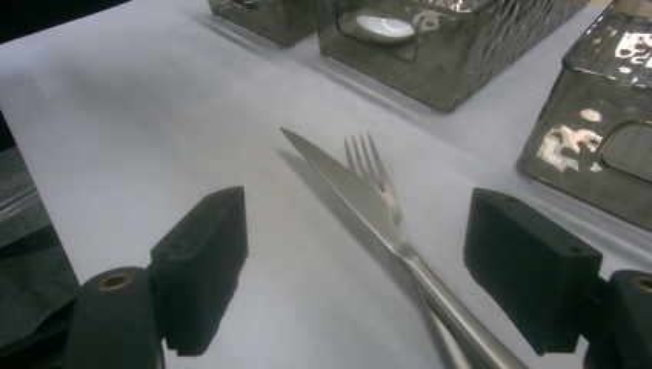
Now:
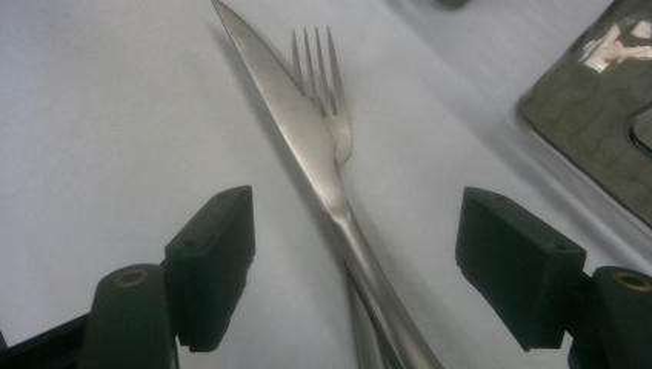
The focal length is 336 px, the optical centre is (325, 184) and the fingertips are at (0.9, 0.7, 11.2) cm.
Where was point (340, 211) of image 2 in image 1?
[407, 254]
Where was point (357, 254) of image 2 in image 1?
[430, 285]
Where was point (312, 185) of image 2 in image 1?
[380, 237]
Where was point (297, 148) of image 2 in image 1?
[362, 213]
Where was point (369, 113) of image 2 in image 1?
[408, 187]
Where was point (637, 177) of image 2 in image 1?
[629, 197]
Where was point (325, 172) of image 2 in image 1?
[387, 227]
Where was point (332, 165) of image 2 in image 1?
[392, 222]
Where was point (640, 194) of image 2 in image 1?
[638, 209]
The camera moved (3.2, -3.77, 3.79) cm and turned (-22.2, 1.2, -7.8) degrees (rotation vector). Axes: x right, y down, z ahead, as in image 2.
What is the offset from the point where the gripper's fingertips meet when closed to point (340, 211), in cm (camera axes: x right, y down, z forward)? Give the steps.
Same point in image 1: (407, 254)
Lens distortion: small
With the camera's turn undone = (407, 254) rotated by (22.2, -1.2, 7.8) degrees = (397, 132)
Parallax in y = 132 - 211 = -79 px
Pixels from centre = 132 - 184 = -52 px
Depth = (focal length * move down - pixels from centre * move ahead) / parallax = (336 * (-3.77) - (-52) * 3.79) / (-79) = (-1266.72 - (-197.08)) / (-79) = -1069.64 / (-79) = 13.5 cm
Right of the camera = (x - centre x) * depth / focal length = (340 - 325) * 13.5 / 336 = 0.6 cm
Down from the camera = (y - centre y) * depth / focal length = (211 - 184) * 13.5 / 336 = 1.1 cm
Offset = (right, down, depth) - fingertips = (0.6, 1.1, 13.5) - (0.9, 0.7, 11.2) = (-0.3, 0.4, 2.3) cm
Would closing now pinch that exact spot? no
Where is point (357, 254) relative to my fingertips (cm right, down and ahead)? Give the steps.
Same point in image 1: (430, 285)
Lens distortion: small
With the camera's turn undone = (430, 285) rotated by (22.2, -1.2, 7.8) degrees = (413, 164)
Parallax in y = 164 - 254 = -90 px
Pixels from centre = 164 - 184 = -20 px
Depth = (focal length * move down - pixels from centre * move ahead) / parallax = (336 * (-3.77) - (-20) * 3.79) / (-90) = (-1266.72 - (-75.8)) / (-90) = -1190.92 / (-90) = 13.2 cm
Right of the camera = (x - centre x) * depth / focal length = (357 - 325) * 13.2 / 336 = 1.3 cm
Down from the camera = (y - centre y) * depth / focal length = (254 - 184) * 13.2 / 336 = 2.8 cm
Offset = (right, down, depth) - fingertips = (1.3, 2.8, 13.2) - (0.9, 0.7, 11.2) = (0.4, 2.1, 2.0) cm
Would closing now pinch that exact spot? no
